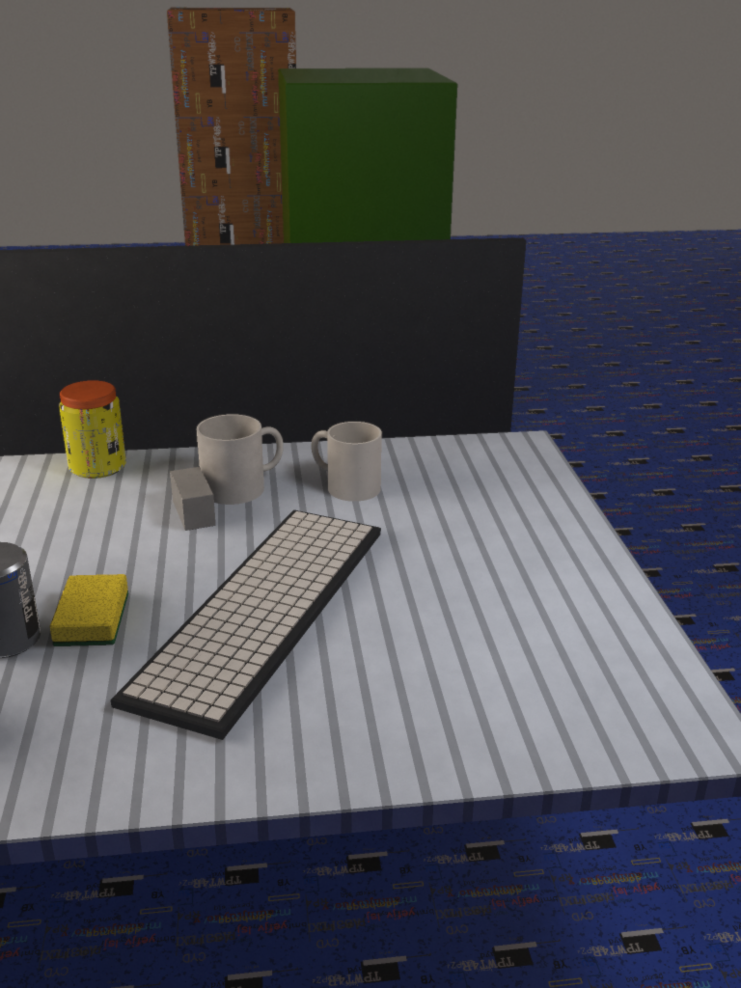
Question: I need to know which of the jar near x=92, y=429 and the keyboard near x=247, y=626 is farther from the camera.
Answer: The jar.

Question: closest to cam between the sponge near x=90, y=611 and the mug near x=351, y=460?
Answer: The sponge.

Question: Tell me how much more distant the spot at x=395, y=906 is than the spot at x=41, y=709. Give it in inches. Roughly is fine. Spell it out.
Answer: Twenty-five inches.

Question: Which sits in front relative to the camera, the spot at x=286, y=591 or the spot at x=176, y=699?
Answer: The spot at x=176, y=699.

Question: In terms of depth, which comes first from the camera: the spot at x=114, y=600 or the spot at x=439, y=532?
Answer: The spot at x=114, y=600.

